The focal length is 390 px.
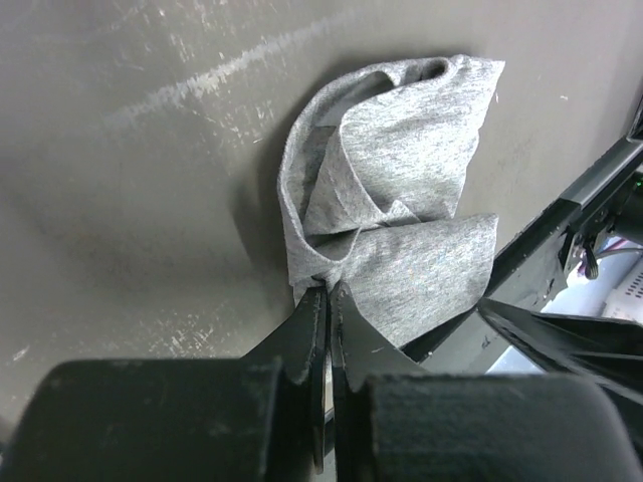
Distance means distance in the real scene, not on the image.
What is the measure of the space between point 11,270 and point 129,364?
0.07 meters

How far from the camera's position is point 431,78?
13.1cm

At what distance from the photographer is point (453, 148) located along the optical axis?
147 millimetres

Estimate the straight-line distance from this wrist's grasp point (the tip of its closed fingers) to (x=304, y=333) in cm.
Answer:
5.5

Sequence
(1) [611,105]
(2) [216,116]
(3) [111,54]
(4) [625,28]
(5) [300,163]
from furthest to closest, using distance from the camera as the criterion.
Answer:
(1) [611,105], (4) [625,28], (5) [300,163], (2) [216,116], (3) [111,54]

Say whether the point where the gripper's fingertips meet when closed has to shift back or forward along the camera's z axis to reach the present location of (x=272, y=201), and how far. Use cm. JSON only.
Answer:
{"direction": "back", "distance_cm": 2.3}

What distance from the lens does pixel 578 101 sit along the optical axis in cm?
24.6

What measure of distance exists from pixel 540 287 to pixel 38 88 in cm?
39.1

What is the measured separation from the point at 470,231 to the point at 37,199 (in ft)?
0.47

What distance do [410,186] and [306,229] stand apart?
0.04 meters

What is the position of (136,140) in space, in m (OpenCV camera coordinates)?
(-0.045, -0.024, 0.092)

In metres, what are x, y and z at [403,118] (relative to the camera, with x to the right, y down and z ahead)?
(0.026, -0.041, 0.132)

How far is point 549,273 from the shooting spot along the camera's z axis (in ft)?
1.20

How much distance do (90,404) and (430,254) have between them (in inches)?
5.27

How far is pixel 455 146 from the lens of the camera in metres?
0.15

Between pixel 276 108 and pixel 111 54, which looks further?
pixel 276 108

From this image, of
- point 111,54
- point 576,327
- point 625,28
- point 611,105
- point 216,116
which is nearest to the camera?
point 111,54

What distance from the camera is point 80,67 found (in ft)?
0.26

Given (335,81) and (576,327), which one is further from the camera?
(576,327)

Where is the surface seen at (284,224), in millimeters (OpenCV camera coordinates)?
(-13, -5, 123)

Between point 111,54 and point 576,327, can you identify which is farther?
point 576,327

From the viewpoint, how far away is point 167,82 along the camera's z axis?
0.297 ft

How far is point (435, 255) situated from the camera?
0.15 metres

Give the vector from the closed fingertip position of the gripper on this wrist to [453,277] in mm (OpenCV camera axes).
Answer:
(52, -4, 13)

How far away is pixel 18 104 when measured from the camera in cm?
7.5

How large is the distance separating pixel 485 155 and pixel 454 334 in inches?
5.53

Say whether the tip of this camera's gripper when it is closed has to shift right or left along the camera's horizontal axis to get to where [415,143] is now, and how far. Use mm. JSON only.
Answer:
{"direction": "right", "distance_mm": 30}
